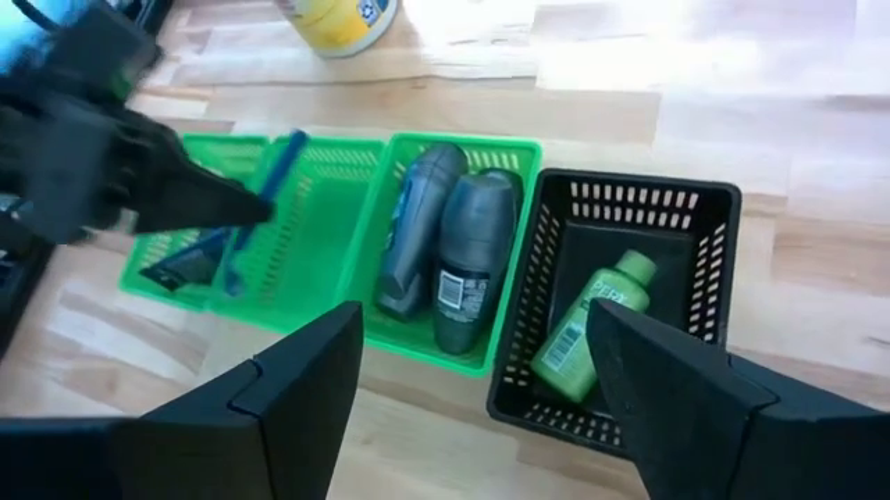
<question>Tell me if the tool tip is pointed at the green bottle with no more than 0.05 m of miss.
1) Yes 2) No</question>
<answer>2) No</answer>
<question>The black basket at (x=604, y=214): left or right of the hand?
1) left 2) right</question>
<answer>2) right</answer>
<question>How far should the end effector advance along its axis to be level with the green bottle?
1) 0.03 m 2) 0.13 m 3) 0.02 m 4) 0.07 m</question>
<answer>2) 0.13 m</answer>
